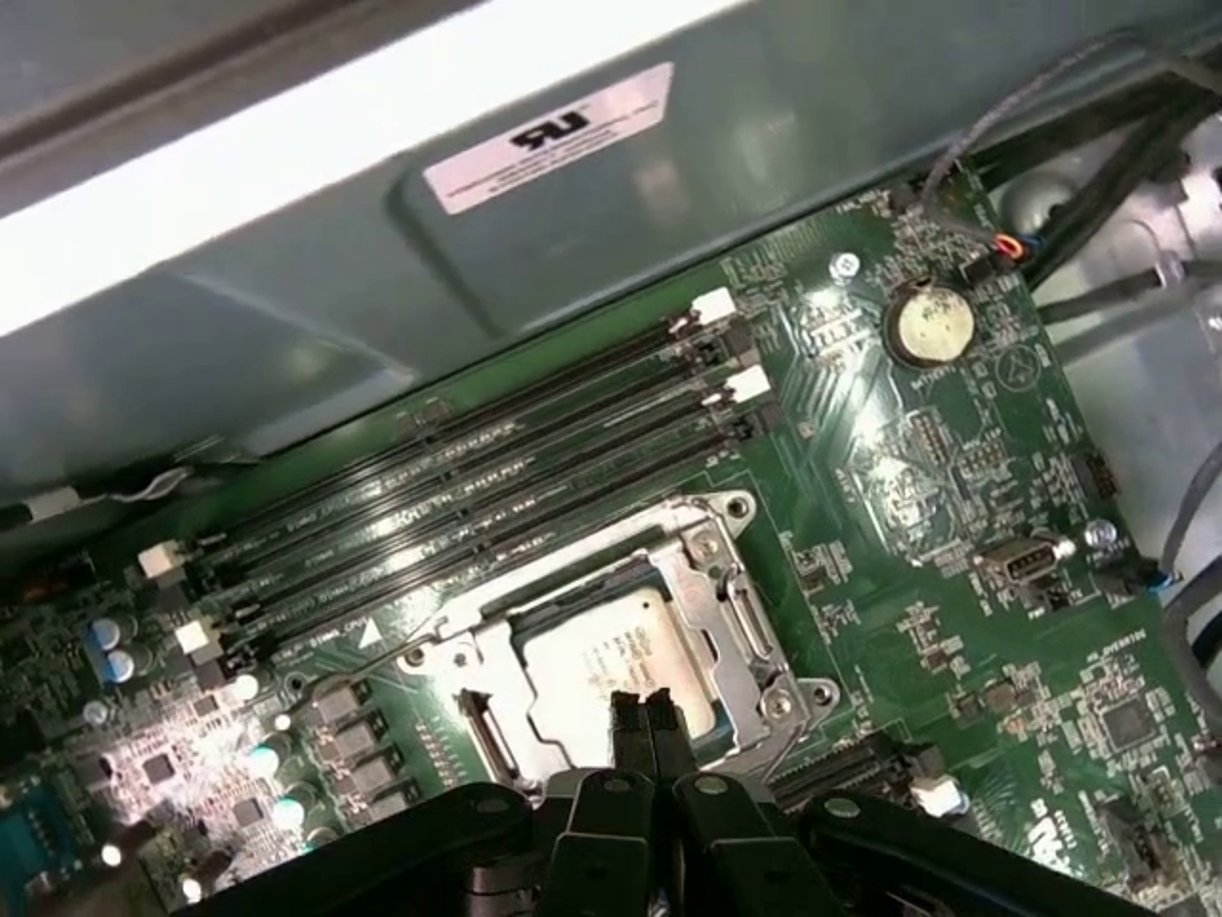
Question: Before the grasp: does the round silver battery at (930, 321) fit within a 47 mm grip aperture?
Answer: yes

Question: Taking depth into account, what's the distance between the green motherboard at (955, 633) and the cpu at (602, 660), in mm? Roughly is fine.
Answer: 98 mm

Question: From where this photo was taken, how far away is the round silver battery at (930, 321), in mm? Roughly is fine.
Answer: 198 mm

